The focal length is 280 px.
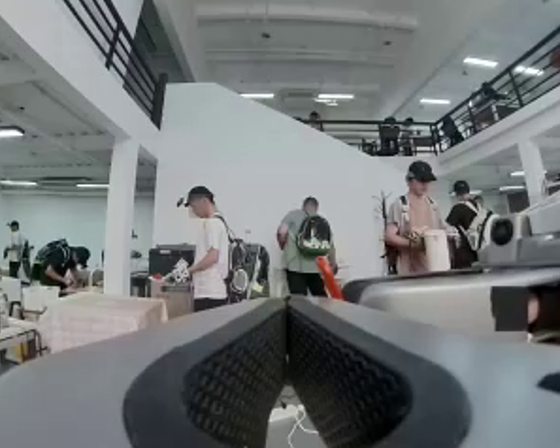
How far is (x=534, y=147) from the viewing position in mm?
3505

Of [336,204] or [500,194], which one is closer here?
[336,204]

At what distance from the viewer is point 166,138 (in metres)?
4.013

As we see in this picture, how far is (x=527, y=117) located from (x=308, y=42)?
5.145 metres

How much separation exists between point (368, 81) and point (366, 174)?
5.298m

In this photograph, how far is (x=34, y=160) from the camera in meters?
4.551

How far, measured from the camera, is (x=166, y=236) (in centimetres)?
376.1

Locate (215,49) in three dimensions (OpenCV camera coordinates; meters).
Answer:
(-1.680, -4.386, 6.244)

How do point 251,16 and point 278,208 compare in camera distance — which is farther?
point 251,16

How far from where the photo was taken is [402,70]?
22.915 ft

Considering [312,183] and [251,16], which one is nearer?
[312,183]

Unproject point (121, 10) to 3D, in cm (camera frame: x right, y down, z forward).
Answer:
(-217.5, -276.0, 282.3)

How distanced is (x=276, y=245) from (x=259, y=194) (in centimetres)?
75.0

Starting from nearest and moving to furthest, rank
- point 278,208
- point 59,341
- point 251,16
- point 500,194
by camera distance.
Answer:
1. point 59,341
2. point 278,208
3. point 251,16
4. point 500,194

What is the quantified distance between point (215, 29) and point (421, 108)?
7360 millimetres

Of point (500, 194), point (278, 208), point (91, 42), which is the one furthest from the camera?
point (500, 194)

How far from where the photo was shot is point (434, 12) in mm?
4929

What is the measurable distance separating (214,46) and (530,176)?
7.270 m

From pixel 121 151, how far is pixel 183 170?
1.005 m

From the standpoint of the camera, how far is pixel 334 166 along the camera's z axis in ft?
13.672

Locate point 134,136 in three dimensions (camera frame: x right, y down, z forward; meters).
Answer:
(-1.787, -1.019, 3.134)

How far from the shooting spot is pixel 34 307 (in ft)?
7.443

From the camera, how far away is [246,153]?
4.061 meters
